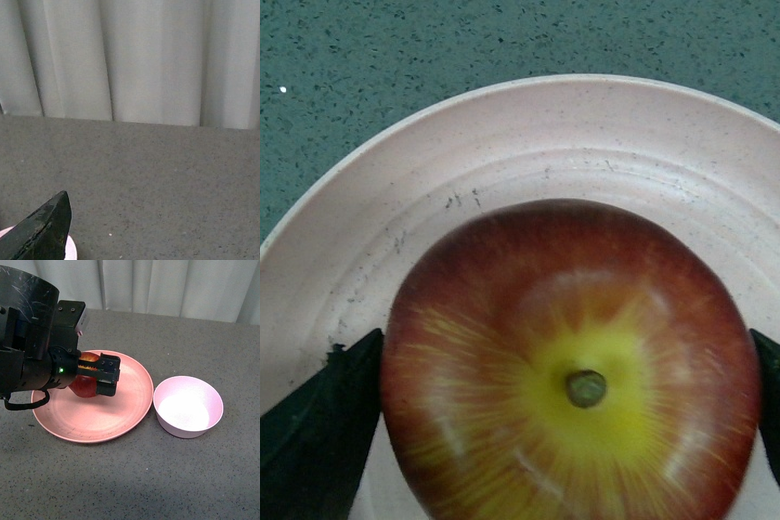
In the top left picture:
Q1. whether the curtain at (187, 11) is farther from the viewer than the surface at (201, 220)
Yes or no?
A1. yes

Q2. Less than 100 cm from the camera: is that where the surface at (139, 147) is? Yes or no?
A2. yes

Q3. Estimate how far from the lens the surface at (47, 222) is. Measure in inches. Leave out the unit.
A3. 3.5

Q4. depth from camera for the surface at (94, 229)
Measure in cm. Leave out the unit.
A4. 48.1

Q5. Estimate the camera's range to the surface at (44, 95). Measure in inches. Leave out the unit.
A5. 28.9

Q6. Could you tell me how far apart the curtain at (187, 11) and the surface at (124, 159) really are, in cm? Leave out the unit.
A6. 26.9

